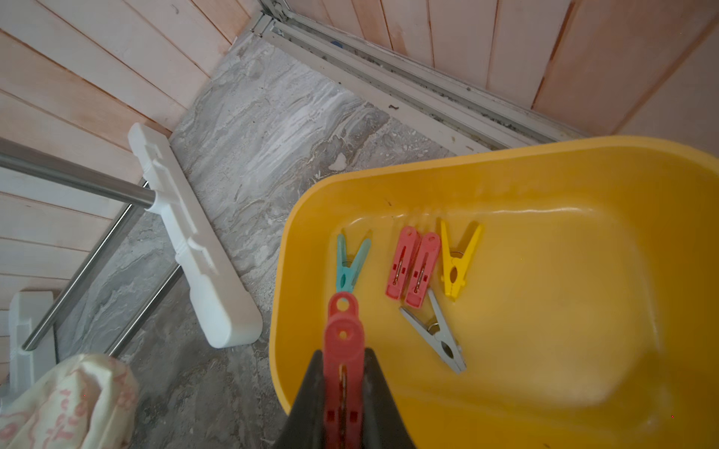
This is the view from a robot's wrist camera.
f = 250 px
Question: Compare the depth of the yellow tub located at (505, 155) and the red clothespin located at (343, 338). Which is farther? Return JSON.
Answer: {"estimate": "yellow tub"}

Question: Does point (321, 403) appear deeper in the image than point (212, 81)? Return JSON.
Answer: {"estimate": false}

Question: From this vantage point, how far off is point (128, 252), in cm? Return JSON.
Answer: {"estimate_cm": 41.0}

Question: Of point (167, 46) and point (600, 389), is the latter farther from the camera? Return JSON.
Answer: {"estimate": false}

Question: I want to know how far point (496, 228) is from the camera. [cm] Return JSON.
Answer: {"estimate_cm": 19.6}

